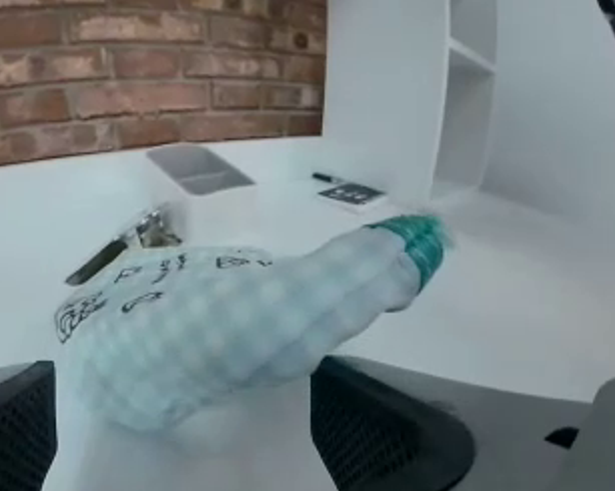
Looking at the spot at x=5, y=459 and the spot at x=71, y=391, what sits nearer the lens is the spot at x=5, y=459.
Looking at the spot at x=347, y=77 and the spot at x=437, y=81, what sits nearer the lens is the spot at x=437, y=81.
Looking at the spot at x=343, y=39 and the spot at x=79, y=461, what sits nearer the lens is the spot at x=79, y=461.
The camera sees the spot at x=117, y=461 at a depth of 4.3 inches.
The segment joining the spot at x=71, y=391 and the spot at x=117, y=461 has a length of 2.1 inches.
